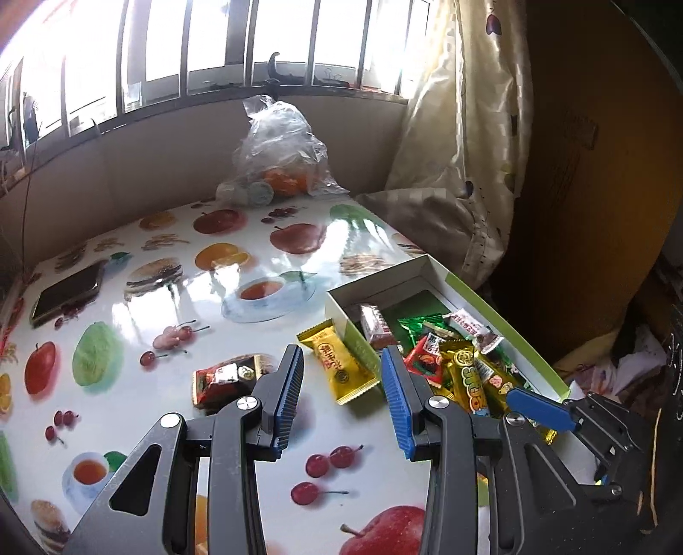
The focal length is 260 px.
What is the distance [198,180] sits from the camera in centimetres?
45.4

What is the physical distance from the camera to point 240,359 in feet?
0.743

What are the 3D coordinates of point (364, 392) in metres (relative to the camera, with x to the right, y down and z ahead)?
(0.022, 0.092, 0.215)

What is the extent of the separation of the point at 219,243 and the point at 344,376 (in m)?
0.271

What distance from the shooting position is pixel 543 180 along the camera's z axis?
0.601m

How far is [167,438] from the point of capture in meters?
0.056

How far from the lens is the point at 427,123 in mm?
585

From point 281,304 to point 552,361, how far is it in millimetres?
990

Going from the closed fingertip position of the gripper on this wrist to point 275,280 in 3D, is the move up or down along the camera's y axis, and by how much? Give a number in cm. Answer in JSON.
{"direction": "up", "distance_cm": 4.2}

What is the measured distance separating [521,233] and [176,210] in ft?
3.327

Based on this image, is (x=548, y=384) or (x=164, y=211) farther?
(x=164, y=211)

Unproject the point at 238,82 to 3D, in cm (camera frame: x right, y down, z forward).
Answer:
(-21.2, -42.9, 39.7)

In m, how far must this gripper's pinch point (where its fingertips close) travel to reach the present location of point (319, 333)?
0.111

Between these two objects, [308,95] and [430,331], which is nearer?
[430,331]

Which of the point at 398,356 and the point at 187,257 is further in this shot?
the point at 187,257

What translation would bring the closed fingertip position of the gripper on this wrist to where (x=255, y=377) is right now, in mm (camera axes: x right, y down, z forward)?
(-71, 41, 74)

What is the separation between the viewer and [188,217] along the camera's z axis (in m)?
0.405

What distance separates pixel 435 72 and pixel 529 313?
87.1 cm

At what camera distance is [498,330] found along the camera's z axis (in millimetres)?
248

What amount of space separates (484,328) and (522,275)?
2.543ft

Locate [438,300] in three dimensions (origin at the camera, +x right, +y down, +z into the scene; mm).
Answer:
(118, 16, 301)

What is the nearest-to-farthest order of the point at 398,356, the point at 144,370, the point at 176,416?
1. the point at 176,416
2. the point at 398,356
3. the point at 144,370

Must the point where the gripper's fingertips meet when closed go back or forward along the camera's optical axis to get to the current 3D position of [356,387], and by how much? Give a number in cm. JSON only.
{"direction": "forward", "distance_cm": 7.7}

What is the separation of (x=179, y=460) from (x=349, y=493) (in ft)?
0.498

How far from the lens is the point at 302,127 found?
368 mm

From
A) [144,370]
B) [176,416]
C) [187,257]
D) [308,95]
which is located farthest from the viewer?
[308,95]

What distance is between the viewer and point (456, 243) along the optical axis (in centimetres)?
60.5
